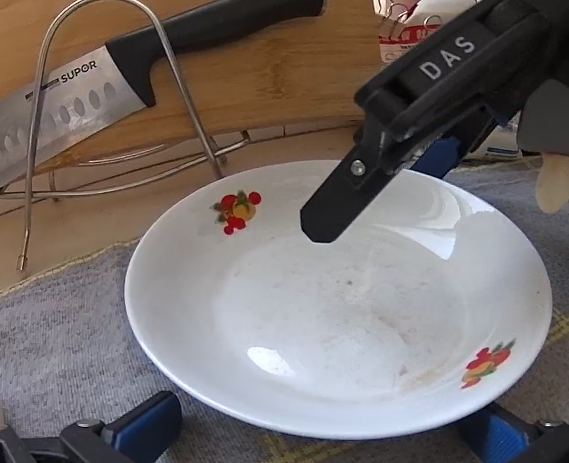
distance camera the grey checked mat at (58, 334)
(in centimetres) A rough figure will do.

about 18 cm

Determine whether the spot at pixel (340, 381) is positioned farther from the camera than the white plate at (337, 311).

no

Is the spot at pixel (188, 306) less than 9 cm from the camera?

no

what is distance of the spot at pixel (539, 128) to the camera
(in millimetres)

about 156 mm

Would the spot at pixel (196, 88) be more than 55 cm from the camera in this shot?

no

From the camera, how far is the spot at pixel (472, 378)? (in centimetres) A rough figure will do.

about 13 cm

